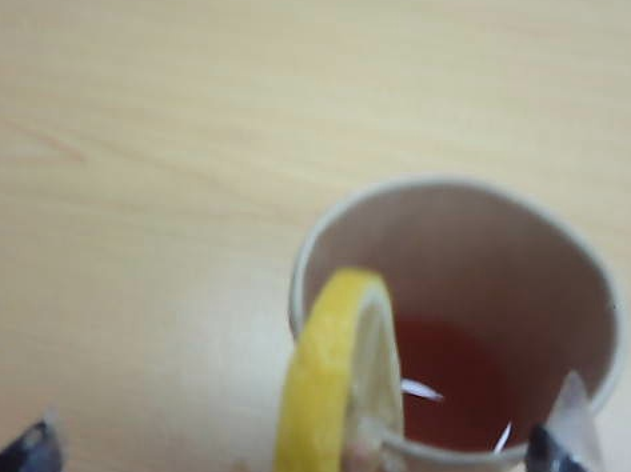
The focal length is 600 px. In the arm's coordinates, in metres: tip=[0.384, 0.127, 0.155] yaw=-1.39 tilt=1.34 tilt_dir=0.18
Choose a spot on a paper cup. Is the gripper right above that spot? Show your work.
Paper cup: at (458, 320)
Going straight down, the gripper lands at: (288, 448)
Gap right in the image ~ 0.044 m
Gap up in the image ~ 0.072 m
Image right, in the arm's axes = (cos(yaw), sin(yaw)) = (cos(-1.39), sin(-1.39)) = (0.180, -0.984)
Image up, in the arm's axes = (-sin(yaw), cos(yaw)) = (0.984, 0.180)
Move = gap right * image right + gap up * image up = 0.044 * (0.180, -0.984) + 0.072 * (0.984, 0.180) = (0.079, -0.030) m
New position = tip + move = (0.384, 0.127) + (0.079, -0.030) = (0.463, 0.097) m
Length of the move = sqrt(0.079**2 + (-0.030)**2) = 0.085 m
Lined up (within 0.02 m)? 0.085 >= 0.02, so no
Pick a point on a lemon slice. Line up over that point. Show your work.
Lemon slice: at (332, 396)
Going straight down, the gripper lands at: (288, 448)
Gap right in the image ~ 0.007 m
Gap up in the image ~ 0.004 m
Image right, in the arm's axes = (cos(yaw), sin(yaw)) = (cos(-1.39), sin(-1.39)) = (0.180, -0.984)
Image up, in the arm's axes = (-sin(yaw), cos(yaw)) = (0.984, 0.180)
Move = gap right * image right + gap up * image up = 0.007 * (0.180, -0.984) + 0.004 * (0.984, 0.180) = (0.005, -0.006) m
New position = tip + move = (0.384, 0.127) + (0.005, -0.006) = (0.389, 0.121) m
Length of the move = sqrt(0.005**2 + (-0.006)**2) = 0.008 m
Lined up already (within 0.02 m)? 0.008 < 0.02, so yes
